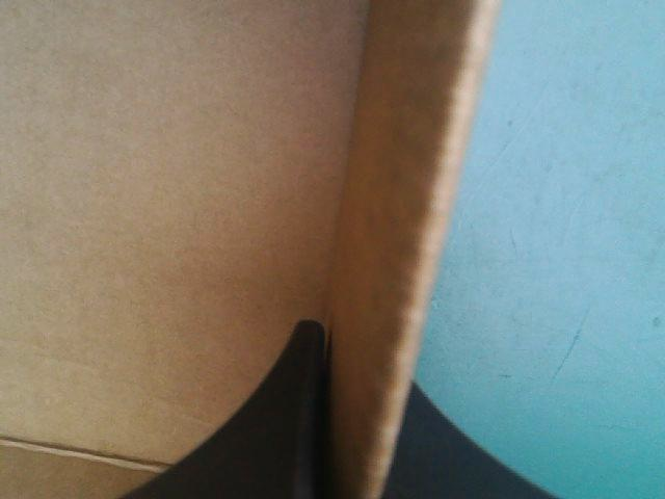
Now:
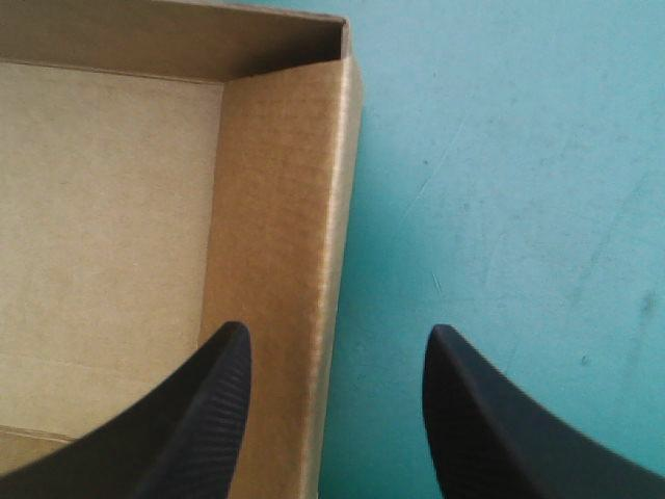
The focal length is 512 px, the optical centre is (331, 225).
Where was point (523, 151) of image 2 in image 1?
[605, 115]
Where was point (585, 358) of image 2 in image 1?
[657, 319]
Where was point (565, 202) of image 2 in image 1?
[644, 167]
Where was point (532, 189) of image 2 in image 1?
[613, 153]
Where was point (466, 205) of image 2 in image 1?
[547, 166]
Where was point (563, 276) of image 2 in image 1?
[639, 239]
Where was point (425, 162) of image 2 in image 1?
[509, 123]
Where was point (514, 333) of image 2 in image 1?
[589, 293]
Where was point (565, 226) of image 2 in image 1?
[643, 190]
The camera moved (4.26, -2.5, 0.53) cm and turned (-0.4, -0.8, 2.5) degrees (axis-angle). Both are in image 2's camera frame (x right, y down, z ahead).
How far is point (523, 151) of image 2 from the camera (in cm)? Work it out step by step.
In image 1: (605, 115)
Lens distortion: small
Without the rotation = (605, 115) rotated by (0.4, 0.8, -2.5) degrees = (610, 98)
Shift in x = 610 - 523 = 87 px
Pixels from centre = 610 - 331 = 279 px
Depth = (focal length * move right - pixels from centre * move ahead) / shift = (512 * 4.26 - 279 * 0.53) / 87 = (2181.12 - 147.87) / 87 = 2033.25 / 87 = 23.4 cm
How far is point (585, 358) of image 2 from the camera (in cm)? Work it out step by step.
In image 1: (657, 319)
Lens distortion: small
Without the rotation = (657, 319) rotated by (0.4, 0.8, -2.5) degrees = (671, 302)
Shift in x = 671 - 585 = 86 px
Pixels from centre = 671 - 331 = 340 px
Depth = (focal length * move right - pixels from centre * move ahead) / shift = (512 * 4.26 - 340 * 0.53) / 86 = (2181.12 - 180.2) / 86 = 2000.92 / 86 = 23.3 cm
